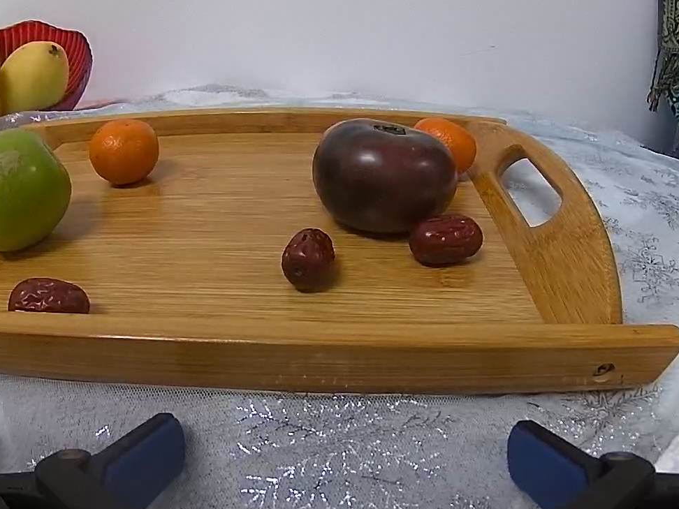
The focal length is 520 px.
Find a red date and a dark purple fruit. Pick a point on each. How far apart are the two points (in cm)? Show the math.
Red date: pixel (444, 239), depth: about 20.8 cm
Dark purple fruit: pixel (382, 176), depth: about 21.2 cm
Difference in the image plane: about 3.6 cm
Depth difference = 21.2 - 20.8 = 0.4 cm
Distance = sqrt(difference in the image plane^2 + depth difference^2) = sqrt(3.6^2 + 0.4^2) = 3.6 cm
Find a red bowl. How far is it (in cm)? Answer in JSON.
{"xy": [2, 41], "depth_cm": 47.2}
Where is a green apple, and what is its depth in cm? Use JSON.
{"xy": [13, 186], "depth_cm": 19.0}
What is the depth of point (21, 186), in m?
0.192
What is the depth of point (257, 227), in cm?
24.1
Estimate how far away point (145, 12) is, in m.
0.573
